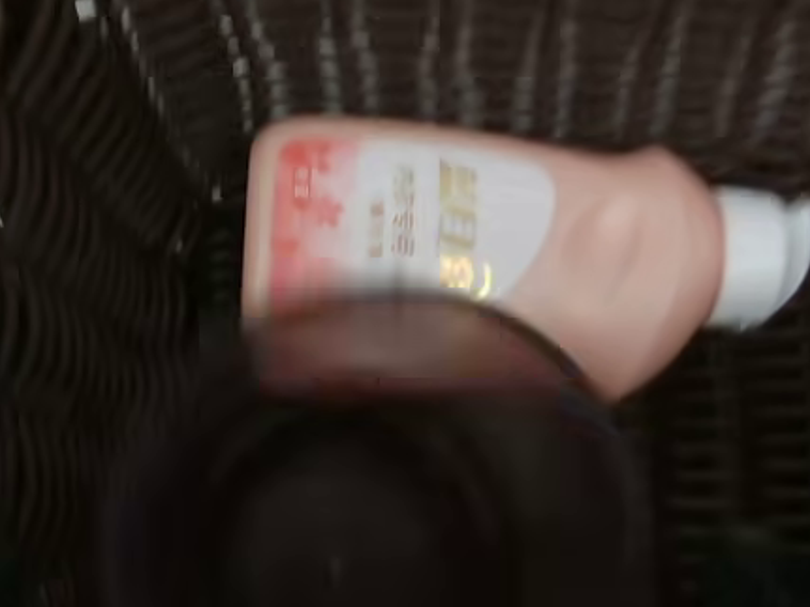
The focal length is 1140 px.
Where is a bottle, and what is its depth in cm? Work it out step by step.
Location: (613, 254)
Opposite edges: (247, 233), (796, 291)
Span in the image = √((796 - 247)² + (291 - 233)²) = 552 px
Physical span ≈ 10.4 cm
Depth = focal length × physical span / span in the image = 1140 × 10.4 / 552 = 21.5 cm
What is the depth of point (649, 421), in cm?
25.0
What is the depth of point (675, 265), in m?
0.206
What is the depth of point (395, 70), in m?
0.244
